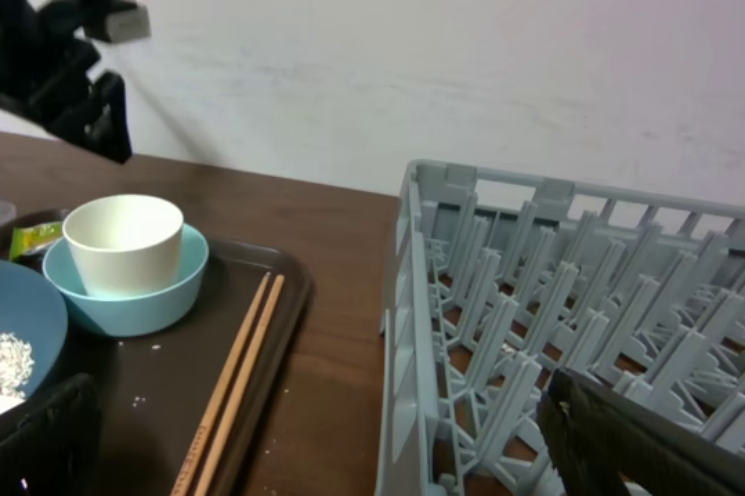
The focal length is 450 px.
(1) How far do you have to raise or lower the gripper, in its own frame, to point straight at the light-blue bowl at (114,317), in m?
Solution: down: 0.097
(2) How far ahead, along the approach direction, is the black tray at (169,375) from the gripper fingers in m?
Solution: 0.169
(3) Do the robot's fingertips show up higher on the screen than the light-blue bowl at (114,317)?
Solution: No
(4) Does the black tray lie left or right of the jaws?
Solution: left
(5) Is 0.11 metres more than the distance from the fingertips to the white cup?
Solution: No
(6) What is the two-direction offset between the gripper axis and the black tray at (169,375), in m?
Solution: left: 0.100 / down: 0.135
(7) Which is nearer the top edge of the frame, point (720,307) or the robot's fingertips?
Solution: Point (720,307)
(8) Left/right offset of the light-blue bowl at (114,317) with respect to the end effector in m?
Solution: left: 0.135
